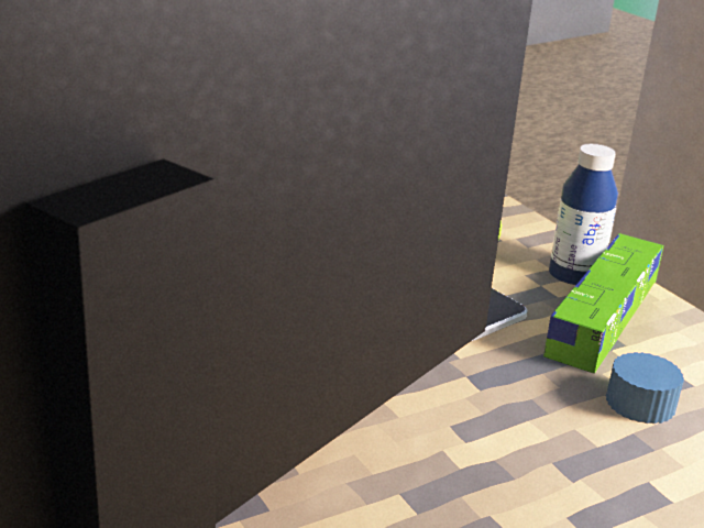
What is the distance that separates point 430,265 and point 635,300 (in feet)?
1.190

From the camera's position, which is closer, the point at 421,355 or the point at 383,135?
the point at 383,135

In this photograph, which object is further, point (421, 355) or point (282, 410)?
point (421, 355)

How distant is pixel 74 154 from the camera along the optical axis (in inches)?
12.38

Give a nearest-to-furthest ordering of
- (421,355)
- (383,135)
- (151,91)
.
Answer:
1. (151,91)
2. (383,135)
3. (421,355)

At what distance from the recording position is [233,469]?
0.443 m

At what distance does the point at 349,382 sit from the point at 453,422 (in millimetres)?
209

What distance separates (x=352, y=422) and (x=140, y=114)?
9.39 inches

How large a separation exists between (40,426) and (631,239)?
26.09 inches

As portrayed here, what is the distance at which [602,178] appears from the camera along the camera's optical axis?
2.781 feet

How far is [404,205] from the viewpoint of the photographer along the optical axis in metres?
0.484

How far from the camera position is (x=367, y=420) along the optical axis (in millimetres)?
685

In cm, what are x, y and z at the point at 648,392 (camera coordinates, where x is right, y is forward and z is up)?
(21.0, 68.9, -9.1)

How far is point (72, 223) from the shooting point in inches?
11.53

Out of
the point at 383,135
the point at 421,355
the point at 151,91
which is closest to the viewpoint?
the point at 151,91

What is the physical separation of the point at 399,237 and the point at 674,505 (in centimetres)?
28.1

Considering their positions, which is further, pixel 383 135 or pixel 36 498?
pixel 383 135

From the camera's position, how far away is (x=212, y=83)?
352mm

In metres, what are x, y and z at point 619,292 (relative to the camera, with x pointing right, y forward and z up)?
(0.219, 0.796, -0.023)

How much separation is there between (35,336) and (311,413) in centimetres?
18.1

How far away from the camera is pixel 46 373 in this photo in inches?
13.01

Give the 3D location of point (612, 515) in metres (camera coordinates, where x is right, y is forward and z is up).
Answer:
(0.163, 0.610, -0.158)

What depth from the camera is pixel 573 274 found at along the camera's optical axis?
882 millimetres
